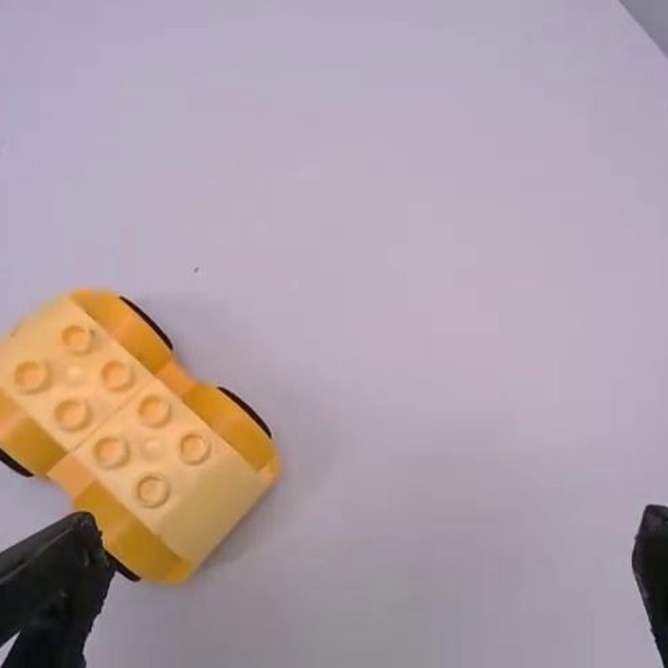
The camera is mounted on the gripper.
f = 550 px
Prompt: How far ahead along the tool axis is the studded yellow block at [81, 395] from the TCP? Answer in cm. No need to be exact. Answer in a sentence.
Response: The approach depth from the fingertips to the studded yellow block at [81, 395] is about 6 centimeters.

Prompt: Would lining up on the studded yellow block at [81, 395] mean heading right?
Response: no

